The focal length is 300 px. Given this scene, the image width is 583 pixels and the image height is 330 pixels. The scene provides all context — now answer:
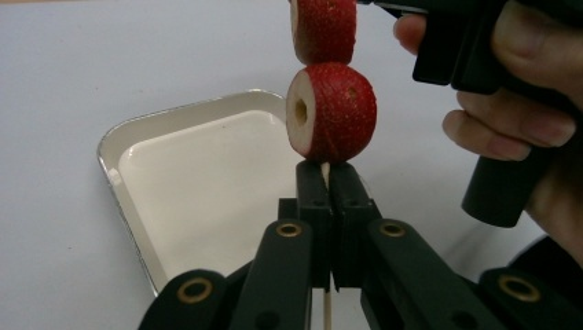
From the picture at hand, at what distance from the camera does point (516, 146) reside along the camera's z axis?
0.420ft

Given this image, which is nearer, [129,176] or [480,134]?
[480,134]

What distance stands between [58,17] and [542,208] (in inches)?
16.95

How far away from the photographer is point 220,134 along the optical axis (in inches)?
9.57

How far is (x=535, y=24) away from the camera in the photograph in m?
0.10

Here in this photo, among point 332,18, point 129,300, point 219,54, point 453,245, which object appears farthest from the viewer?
point 219,54

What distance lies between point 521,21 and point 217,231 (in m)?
0.18

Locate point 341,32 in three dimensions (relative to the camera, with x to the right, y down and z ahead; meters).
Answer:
(0.015, -0.040, 0.089)

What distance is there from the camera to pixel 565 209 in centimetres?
13.2

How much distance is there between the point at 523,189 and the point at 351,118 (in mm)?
109

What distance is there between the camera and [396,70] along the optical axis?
383mm

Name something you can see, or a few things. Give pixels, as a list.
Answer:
- thin wooden stick (327, 310)

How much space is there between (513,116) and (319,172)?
9.1cm

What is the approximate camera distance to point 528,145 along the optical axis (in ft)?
0.42

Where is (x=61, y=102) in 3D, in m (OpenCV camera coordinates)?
(-0.181, -0.049, 0.233)

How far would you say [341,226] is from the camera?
0.08 meters

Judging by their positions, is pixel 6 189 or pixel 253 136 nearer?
pixel 6 189

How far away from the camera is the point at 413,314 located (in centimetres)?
5.1
